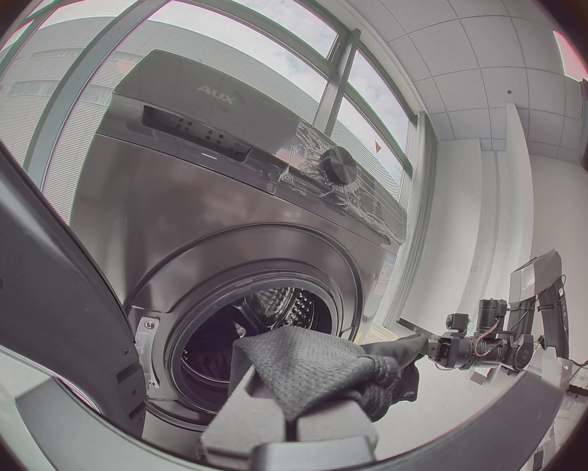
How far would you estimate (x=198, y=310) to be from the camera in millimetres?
179

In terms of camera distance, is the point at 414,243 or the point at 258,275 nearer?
the point at 258,275

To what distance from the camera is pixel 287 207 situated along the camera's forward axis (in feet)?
0.710

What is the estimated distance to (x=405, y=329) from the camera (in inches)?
68.06

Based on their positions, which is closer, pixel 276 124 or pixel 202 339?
pixel 276 124

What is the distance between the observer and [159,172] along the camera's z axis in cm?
13.6

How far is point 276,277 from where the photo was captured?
0.231 m

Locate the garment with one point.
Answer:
(313,368)

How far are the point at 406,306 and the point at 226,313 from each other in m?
2.235

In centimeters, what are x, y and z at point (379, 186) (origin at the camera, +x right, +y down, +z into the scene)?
(17.3, -9.9, 32.4)

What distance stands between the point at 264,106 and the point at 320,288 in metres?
0.273

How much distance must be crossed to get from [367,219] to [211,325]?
1.630ft

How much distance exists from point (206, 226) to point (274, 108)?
164 mm

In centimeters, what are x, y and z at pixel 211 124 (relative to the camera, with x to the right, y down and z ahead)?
(-8.1, -11.2, 14.4)

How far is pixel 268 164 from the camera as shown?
188mm

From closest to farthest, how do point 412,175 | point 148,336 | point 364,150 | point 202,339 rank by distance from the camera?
1. point 148,336
2. point 202,339
3. point 364,150
4. point 412,175

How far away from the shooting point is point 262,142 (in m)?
0.177

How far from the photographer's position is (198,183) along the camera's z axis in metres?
0.159
